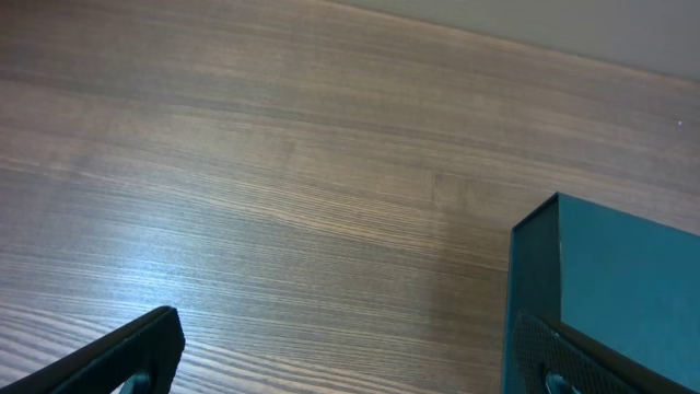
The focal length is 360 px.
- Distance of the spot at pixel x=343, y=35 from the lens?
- About 50.6 cm.
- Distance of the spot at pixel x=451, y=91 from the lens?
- About 47.7 cm.
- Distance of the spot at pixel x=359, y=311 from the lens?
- About 32.0 cm.
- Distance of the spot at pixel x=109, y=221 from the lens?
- About 33.2 cm.
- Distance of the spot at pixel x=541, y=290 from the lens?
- About 28.9 cm.
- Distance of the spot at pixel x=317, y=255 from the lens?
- About 34.1 cm.
